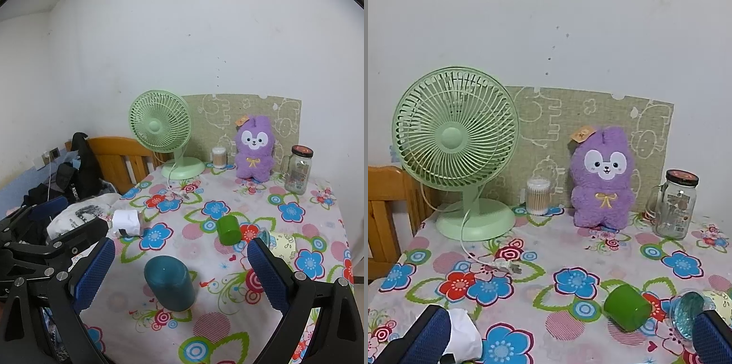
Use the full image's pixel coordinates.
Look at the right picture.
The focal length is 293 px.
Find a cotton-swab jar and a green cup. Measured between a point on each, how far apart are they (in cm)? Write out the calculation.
Cotton-swab jar: at (539, 197), depth ≈ 65.7 cm
Green cup: at (627, 309), depth ≈ 35.8 cm
Difference across the image ≈ 22.2 cm
Depth difference = 65.7 - 35.8 = 29.9 cm
Straight-line distance = sqrt(difference across the image^2 + depth difference^2) = sqrt(22.2^2 + 29.9^2) = 37.2 cm
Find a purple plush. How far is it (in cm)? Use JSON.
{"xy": [603, 178], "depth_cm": 59.6}
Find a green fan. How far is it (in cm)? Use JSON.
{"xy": [458, 149], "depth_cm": 42.7}
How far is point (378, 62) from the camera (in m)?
0.51
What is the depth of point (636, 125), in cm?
64.1
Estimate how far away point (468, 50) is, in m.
0.53
